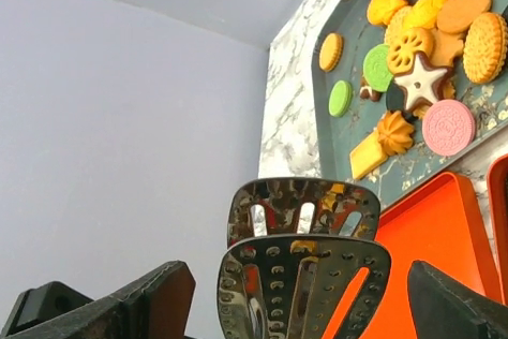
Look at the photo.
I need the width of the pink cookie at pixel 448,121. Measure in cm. 4.1 centimeters or so.
